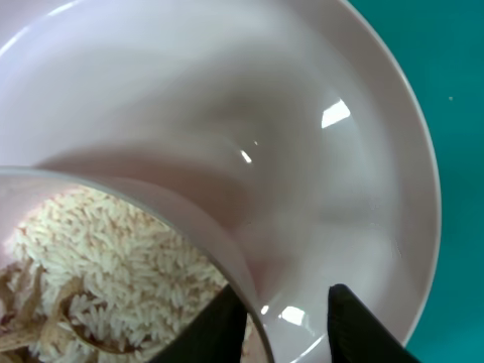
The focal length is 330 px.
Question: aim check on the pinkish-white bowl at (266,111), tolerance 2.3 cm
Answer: no

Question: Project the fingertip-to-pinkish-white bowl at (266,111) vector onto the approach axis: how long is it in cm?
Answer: 4.4

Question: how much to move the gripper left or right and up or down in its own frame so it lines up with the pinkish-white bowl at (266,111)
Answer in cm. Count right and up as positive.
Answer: -0.7, 4.4

